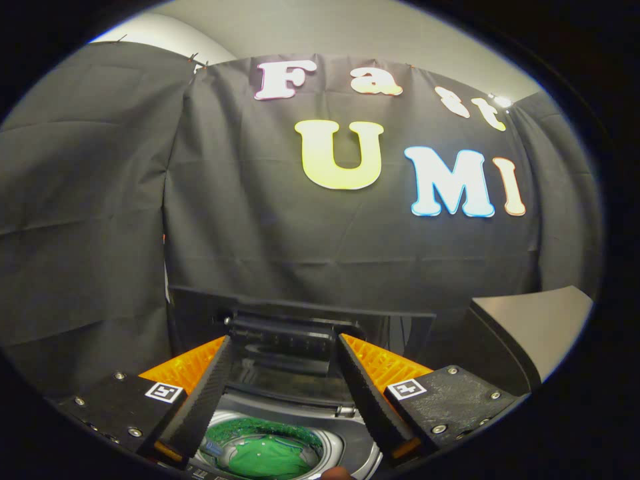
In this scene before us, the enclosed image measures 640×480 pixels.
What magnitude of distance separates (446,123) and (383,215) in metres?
0.590

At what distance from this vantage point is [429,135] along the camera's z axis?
2.314ft

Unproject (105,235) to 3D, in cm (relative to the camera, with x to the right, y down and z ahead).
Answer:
(-61.4, -2.5, 40.3)

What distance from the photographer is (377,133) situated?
2.394ft

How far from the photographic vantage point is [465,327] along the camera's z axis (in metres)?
0.696

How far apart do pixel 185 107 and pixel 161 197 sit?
48.5 cm

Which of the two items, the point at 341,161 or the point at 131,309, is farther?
the point at 341,161

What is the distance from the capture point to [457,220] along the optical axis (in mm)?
702

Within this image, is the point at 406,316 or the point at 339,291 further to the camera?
the point at 339,291

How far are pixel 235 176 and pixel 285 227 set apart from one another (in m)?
0.269

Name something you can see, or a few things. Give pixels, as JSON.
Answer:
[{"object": "crumpled garment", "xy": [263, 457]}, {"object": "top-loading washing machine", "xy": [352, 449]}, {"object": "grey slanted panel", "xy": [529, 320]}]

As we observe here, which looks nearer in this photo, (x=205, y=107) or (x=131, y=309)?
(x=131, y=309)

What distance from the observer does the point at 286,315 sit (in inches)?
8.71

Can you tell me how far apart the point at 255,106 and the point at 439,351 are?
138.3 cm

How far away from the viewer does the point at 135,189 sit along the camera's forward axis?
497 mm

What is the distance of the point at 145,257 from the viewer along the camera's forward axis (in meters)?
0.533

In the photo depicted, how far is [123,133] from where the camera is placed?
40.9 cm

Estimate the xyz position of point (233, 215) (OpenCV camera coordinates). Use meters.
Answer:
(-0.285, -0.099, 0.684)
